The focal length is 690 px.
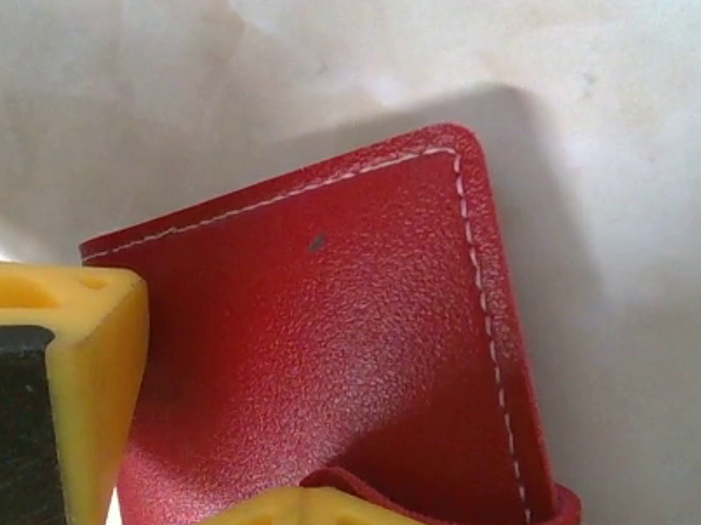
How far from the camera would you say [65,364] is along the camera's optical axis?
73 mm

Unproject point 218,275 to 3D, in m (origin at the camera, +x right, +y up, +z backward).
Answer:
(-0.020, -0.002, -0.105)

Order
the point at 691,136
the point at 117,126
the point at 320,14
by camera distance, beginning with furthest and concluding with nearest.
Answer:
the point at 117,126 > the point at 320,14 > the point at 691,136

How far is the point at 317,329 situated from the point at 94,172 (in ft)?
0.223

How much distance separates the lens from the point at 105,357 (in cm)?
8.3

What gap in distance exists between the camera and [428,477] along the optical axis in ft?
0.291

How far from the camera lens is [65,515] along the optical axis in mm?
81

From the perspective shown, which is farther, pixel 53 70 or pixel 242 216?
pixel 53 70

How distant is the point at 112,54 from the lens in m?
0.131

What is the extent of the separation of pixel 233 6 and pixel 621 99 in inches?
2.56

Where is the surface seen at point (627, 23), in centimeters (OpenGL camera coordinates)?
(3.3, 2.9, -8.5)

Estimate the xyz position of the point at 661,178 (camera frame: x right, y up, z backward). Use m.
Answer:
(0.037, 0.010, -0.084)

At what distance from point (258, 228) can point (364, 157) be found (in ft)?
0.065

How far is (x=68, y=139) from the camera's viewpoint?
0.458ft

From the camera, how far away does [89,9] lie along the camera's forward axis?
0.133 m

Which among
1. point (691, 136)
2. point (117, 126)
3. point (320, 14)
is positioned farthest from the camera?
point (117, 126)

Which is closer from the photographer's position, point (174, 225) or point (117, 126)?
point (174, 225)

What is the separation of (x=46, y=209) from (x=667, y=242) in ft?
0.398

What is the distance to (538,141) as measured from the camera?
0.091 meters

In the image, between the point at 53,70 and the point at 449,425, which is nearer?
the point at 449,425

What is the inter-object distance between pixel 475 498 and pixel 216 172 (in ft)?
0.225

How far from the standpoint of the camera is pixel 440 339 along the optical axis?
0.088 metres

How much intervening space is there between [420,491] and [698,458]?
3.4cm
